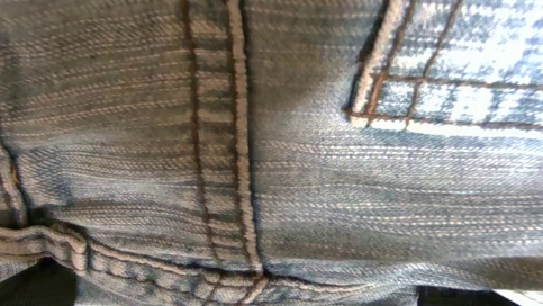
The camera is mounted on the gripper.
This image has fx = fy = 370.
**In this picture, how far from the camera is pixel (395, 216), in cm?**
Pixel (395, 216) sits about 7.4 cm away.

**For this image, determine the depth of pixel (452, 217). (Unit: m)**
Roughly 0.073 m.

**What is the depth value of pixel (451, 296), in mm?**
83 mm, roughly.

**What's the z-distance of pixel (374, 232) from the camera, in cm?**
Estimated at 7.6 cm.

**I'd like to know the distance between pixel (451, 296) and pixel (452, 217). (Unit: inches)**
About 0.9 in, straight-line.

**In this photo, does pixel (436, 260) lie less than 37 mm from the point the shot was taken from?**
No

